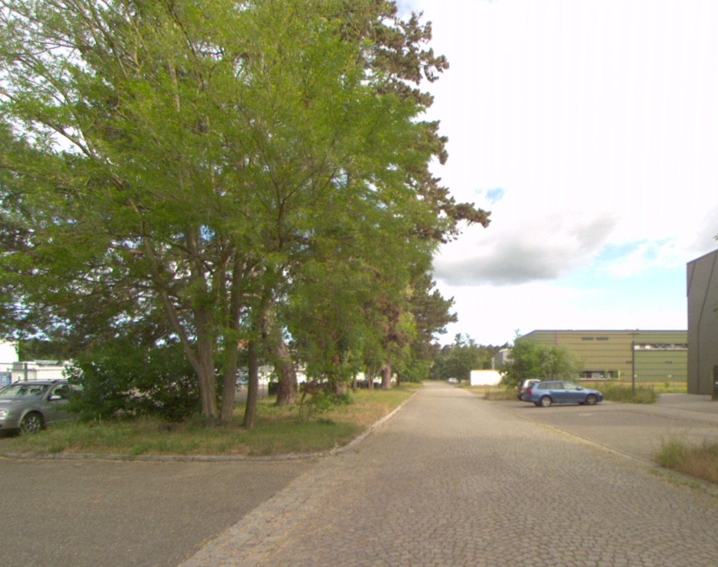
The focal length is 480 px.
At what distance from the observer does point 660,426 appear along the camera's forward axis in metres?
14.6

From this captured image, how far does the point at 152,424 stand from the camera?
12.7 m

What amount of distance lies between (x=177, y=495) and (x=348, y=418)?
32.2 ft

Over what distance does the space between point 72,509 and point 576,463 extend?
8325 millimetres

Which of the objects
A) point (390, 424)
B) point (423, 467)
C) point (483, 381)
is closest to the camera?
point (423, 467)

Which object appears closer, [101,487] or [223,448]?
[101,487]

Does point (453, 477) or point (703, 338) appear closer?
point (453, 477)

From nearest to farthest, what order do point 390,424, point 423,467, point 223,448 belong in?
point 423,467 → point 223,448 → point 390,424

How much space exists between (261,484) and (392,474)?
2.21 meters

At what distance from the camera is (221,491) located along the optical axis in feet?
23.9

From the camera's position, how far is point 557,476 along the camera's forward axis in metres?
7.29

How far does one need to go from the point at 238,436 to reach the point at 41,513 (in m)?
5.63

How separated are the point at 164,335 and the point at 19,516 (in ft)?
32.6

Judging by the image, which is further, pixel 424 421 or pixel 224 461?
pixel 424 421

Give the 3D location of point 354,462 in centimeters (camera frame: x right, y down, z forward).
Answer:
(-9, 375, 983)

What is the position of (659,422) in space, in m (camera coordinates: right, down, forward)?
(11.09, 4.97, 15.81)

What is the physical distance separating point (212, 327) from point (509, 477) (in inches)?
324

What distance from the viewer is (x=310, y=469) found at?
933cm

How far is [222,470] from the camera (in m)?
8.97

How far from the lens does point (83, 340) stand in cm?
1859

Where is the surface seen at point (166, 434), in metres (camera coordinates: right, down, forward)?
(-4.48, 3.64, 11.93)

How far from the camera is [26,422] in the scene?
13.3 m

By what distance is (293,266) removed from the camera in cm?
1006
